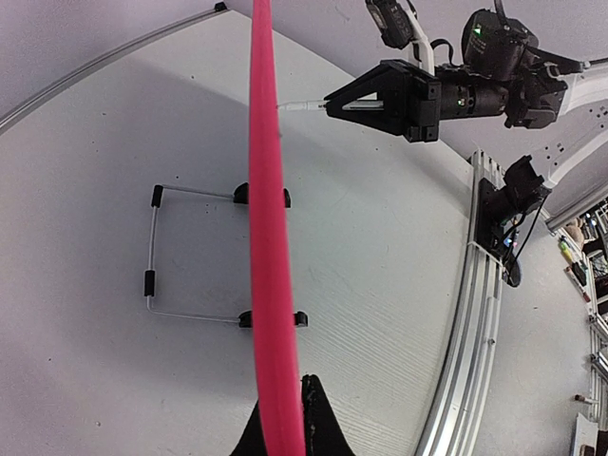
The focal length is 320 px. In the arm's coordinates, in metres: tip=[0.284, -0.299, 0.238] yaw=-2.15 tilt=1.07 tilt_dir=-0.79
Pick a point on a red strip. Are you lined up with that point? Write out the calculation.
Red strip: pixel (269, 294)
Spot straight below the gripper: (213, 399)
Offset right in the picture: about -0.023 m (measured in the arm's xy plane; from this camera angle, the point appears right of the landing spot)
Offset up in the picture: about 0.011 m
Picture right, in the arm's axes = (cos(yaw), sin(yaw)) = (cos(-2.15), sin(-2.15)) = (-0.547, -0.837)
Picture up, in the arm's axes = (-sin(yaw), cos(yaw)) = (0.837, -0.547)
Move = offset right * picture right + offset up * picture up = -0.023 * (-0.547, -0.837) + 0.011 * (0.837, -0.547) = (0.022, 0.013) m
New position = tip + move = (0.284, -0.299) + (0.022, 0.013) = (0.306, -0.286) m
Length of the move = sqrt(0.022^2 + 0.013^2) = 0.026 m
Lined up (within 0.02 m)? 0.026 >= 0.02, so no
